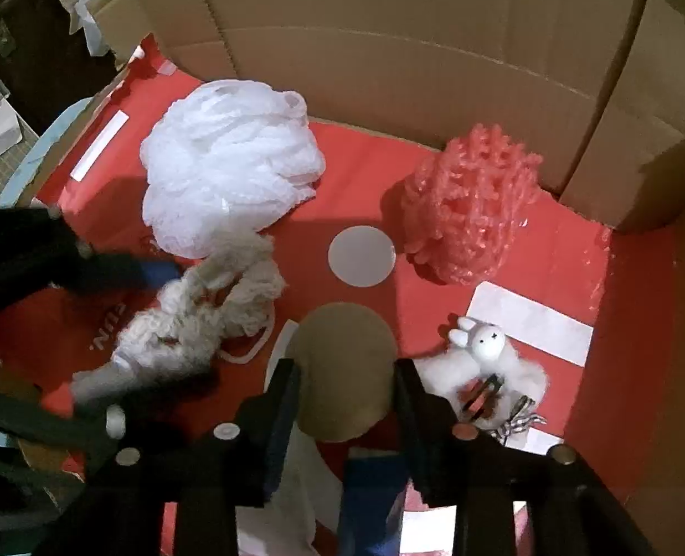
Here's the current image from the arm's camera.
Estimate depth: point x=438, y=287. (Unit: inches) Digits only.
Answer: 5.9
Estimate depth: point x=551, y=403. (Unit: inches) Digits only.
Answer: 4.8
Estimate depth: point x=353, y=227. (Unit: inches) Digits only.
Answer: 6.5
